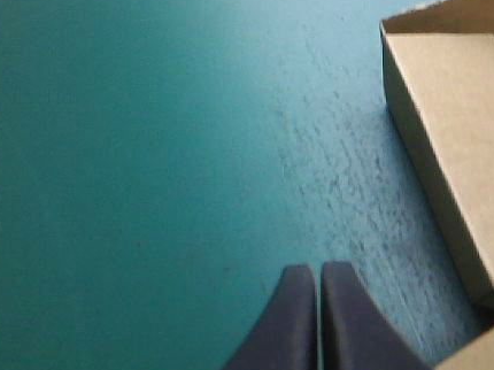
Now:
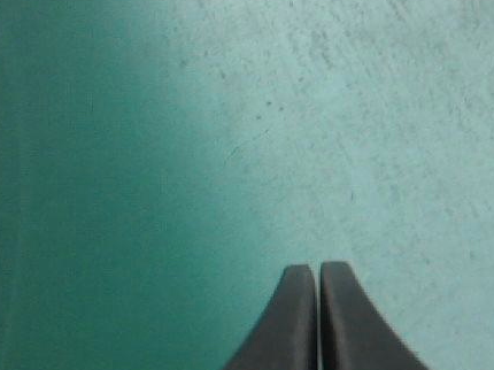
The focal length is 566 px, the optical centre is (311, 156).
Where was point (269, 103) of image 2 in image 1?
hidden
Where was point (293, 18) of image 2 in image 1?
[331, 225]
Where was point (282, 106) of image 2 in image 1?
hidden
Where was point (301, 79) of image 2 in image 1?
hidden
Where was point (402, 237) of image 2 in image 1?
out of view
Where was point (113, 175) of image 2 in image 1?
out of view
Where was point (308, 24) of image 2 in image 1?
[346, 234]
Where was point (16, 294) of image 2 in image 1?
out of view
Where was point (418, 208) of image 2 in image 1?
out of view
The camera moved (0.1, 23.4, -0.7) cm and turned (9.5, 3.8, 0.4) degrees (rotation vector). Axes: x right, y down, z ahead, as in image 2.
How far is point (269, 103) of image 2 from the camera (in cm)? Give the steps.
Same point in image 1: hidden, so can't triangulate
Depth ≈ 40.0 cm
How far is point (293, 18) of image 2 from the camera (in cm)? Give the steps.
Same point in image 1: (331, 225)
Lens distortion: small
With the camera's turn undone = (331, 225) rotated by (-9.5, -3.8, -0.4) degrees = (294, 323)
Shift in y = 323 - 18 = 305 px
Pixels from centre = 323 - 156 = 167 px
Depth = (focal length * move down - pixels from centre * move ahead) / shift = (566 * 23.4 - 167 * (-0.7)) / 305 = (13244.4 - (-116.9)) / 305 = 13361.3 / 305 = 43.8 cm
